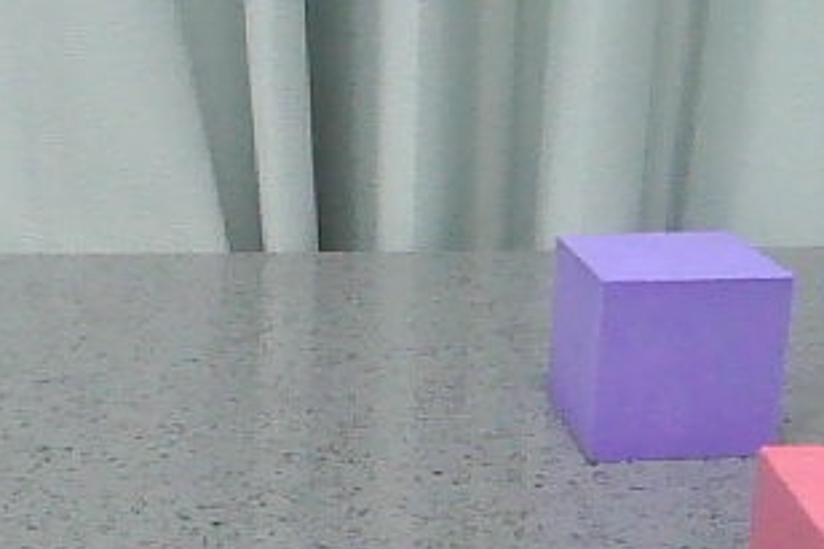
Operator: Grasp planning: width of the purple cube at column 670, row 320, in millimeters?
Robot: 79 millimeters wide.
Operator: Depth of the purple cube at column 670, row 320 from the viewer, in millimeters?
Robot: That's 399 millimeters.
